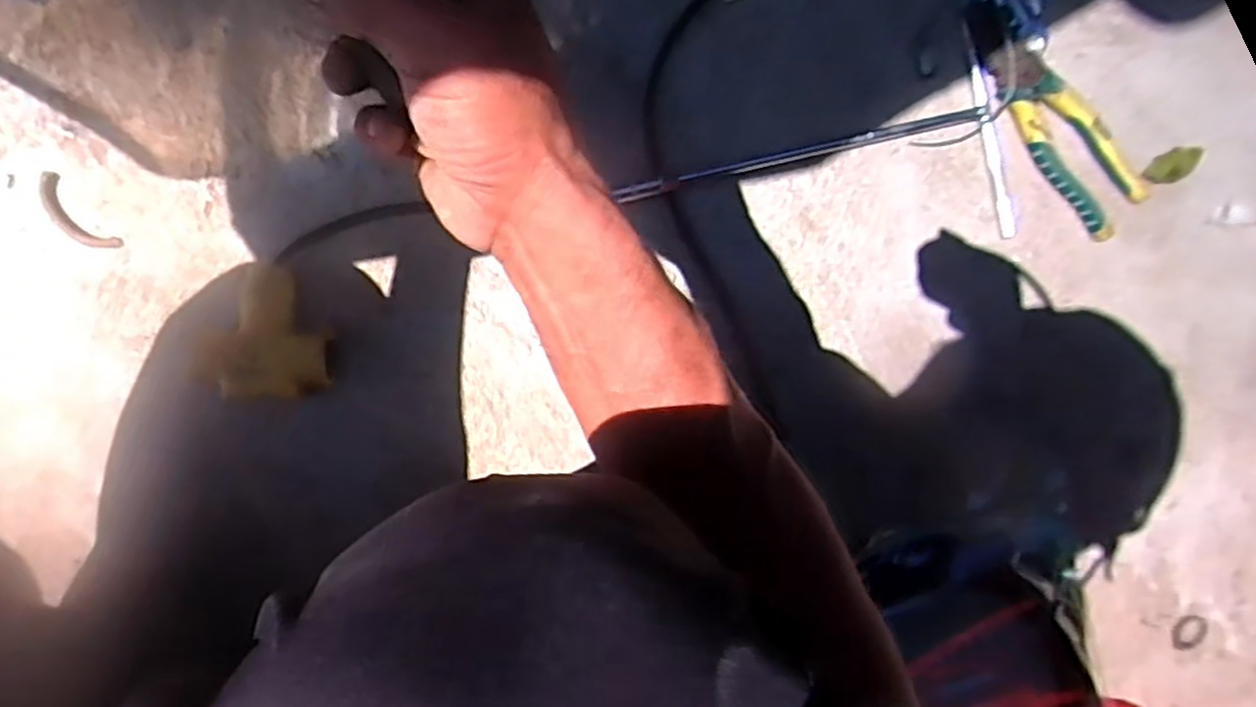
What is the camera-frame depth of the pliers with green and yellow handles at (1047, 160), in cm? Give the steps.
Edges: (986, 62), (1111, 230)
Physical span across the line of sight ≈ 15.3 cm
Span in pixels = sqrt((1111 - 986)^2 + (230 - 62)^2) = 209 px
Focal length ≈ 740 px
Distance from the camera = focal length * physical span / span in pixels = 740 * 15.3 / 209 = 54.2 cm
